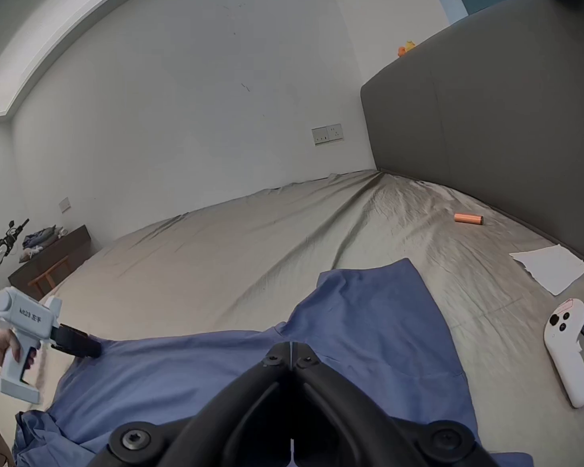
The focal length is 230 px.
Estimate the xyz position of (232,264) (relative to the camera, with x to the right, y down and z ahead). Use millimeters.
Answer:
(-143, 73, 529)

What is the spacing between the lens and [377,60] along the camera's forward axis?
3.242 feet

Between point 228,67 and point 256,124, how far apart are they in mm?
406

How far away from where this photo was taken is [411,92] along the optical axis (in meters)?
0.630

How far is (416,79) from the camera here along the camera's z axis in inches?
22.23

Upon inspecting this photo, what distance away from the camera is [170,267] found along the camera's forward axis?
609 millimetres

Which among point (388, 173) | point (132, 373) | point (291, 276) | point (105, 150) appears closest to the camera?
point (132, 373)

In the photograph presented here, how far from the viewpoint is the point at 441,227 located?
0.434 m

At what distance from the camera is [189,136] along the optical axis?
1.220 meters

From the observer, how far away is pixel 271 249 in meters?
0.546

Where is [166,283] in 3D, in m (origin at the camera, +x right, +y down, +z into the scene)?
(-0.327, 0.125, 0.524)

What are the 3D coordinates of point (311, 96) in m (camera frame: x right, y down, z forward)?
(0.110, -0.794, 1.164)

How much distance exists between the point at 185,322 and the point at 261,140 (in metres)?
1.139

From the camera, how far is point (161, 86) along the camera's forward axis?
108.3 cm

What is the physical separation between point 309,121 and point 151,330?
4.115 feet

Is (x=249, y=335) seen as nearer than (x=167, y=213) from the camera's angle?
Yes

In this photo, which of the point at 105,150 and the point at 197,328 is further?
the point at 105,150

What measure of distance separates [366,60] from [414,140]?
28.09 inches

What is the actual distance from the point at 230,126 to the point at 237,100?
163mm

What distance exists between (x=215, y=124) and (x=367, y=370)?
1.383 m

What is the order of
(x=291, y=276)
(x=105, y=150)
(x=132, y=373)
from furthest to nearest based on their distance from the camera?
(x=105, y=150)
(x=291, y=276)
(x=132, y=373)

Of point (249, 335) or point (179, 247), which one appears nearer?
point (249, 335)

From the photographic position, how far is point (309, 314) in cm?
30.4
